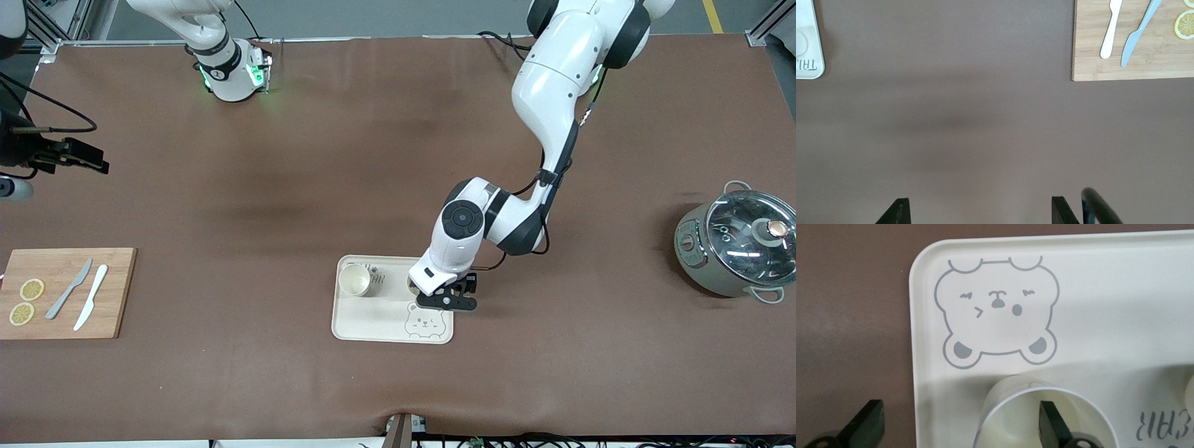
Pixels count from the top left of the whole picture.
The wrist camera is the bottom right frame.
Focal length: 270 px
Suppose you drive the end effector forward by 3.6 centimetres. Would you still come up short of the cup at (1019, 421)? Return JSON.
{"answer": true}

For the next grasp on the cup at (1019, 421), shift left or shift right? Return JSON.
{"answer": "right"}

